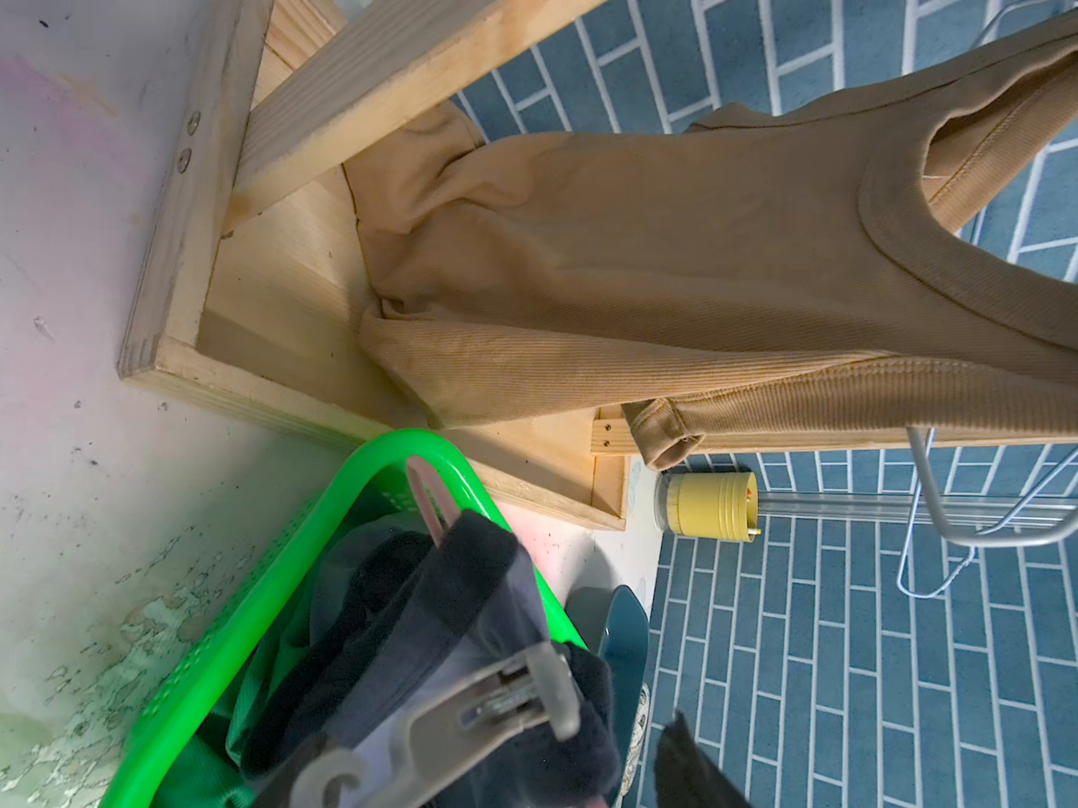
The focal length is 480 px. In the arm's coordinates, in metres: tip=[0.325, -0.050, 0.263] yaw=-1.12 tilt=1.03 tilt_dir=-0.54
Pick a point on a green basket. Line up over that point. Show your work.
Green basket: pixel (177, 702)
Going straight down, the gripper lands at: (84, 580)
Offset right in the picture ≈ 0.005 m
Offset up in the picture ≈ -0.035 m
Picture right, in the arm's axes = (cos(yaw), sin(yaw)) = (cos(-1.12), sin(-1.12)) = (0.436, -0.900)
Picture up, in the arm's axes = (-sin(yaw), cos(yaw)) = (0.900, 0.436)
Move = offset right × picture right + offset up × picture up = 0.005 × (0.436, -0.900) + (-0.035) × (0.900, 0.436) = (-0.029, -0.020) m
Target = tip + move = (0.325, -0.050) + (-0.029, -0.020) = (0.296, -0.070) m
Length of the move = √((-0.029)² + (-0.020)²) = 0.035 m
Lined up to begin with (within 0.02 m)? 0.035 ≥ 0.02, so no
